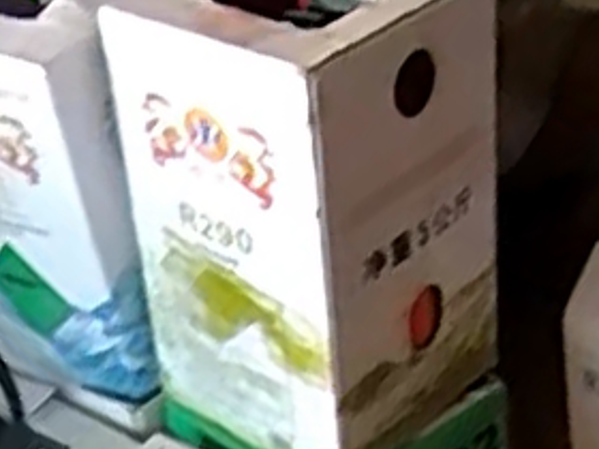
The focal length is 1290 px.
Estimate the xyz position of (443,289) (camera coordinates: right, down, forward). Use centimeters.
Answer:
(13.6, 6.1, 121.3)

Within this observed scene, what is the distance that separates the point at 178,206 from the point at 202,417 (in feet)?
0.813

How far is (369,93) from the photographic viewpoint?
1048mm

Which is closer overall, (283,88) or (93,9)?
(283,88)

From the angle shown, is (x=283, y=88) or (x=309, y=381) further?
(x=309, y=381)

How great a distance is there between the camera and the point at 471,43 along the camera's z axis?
3.714 feet

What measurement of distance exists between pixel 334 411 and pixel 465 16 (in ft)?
1.195

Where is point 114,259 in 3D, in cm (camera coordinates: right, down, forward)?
(-17.7, 3.4, 123.9)

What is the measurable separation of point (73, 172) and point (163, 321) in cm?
18.5

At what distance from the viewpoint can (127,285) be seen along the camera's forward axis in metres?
1.271

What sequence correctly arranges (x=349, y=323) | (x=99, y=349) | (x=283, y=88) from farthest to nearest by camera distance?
(x=99, y=349), (x=349, y=323), (x=283, y=88)

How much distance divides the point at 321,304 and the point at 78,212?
0.877 ft

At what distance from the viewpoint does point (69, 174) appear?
1.171 metres

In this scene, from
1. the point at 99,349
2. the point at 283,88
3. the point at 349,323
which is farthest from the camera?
the point at 99,349

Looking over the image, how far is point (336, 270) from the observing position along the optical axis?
105.7 centimetres

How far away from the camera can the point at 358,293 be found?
1.092m

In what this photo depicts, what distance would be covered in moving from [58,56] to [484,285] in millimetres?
459

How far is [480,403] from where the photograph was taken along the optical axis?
1293mm

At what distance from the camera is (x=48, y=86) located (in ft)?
3.703

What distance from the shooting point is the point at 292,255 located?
106.1cm

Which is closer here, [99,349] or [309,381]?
[309,381]

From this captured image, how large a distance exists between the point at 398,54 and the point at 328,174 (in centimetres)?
12.9

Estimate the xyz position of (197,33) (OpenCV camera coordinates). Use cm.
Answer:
(-8.2, -15.4, 103.4)
